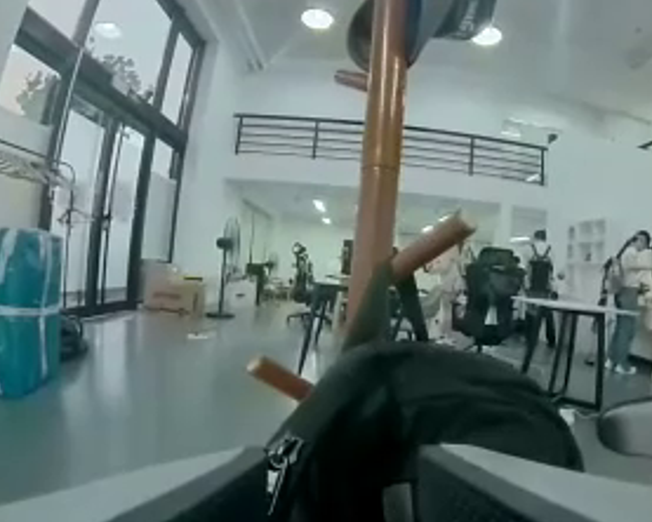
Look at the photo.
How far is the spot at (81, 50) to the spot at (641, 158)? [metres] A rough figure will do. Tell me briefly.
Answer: About 6.7m, straight-line.
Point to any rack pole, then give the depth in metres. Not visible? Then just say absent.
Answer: (387, 151), 0.3m
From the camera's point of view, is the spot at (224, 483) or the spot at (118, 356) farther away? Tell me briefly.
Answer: The spot at (118, 356) is further.
